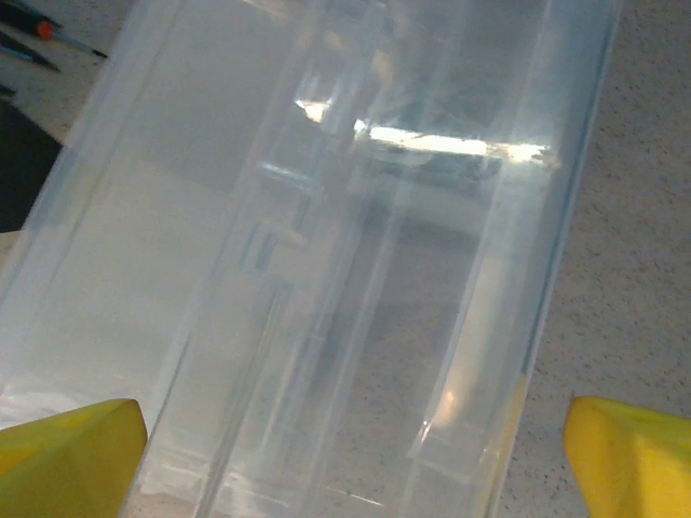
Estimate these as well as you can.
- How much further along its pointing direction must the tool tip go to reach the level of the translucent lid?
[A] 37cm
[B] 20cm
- [B]
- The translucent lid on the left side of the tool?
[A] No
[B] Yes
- [B]
